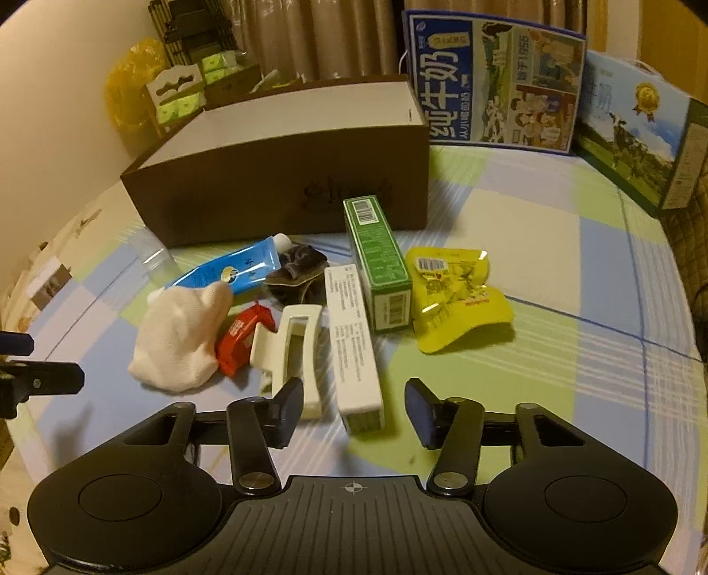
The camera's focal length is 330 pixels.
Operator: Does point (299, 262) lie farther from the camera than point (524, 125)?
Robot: no
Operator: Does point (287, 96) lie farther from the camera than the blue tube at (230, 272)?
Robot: yes
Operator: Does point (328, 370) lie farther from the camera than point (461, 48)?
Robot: no
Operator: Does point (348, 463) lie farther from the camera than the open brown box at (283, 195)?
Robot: no
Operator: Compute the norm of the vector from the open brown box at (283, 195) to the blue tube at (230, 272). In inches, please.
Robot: 3.7 inches
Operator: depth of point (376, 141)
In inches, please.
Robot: 10.4 inches
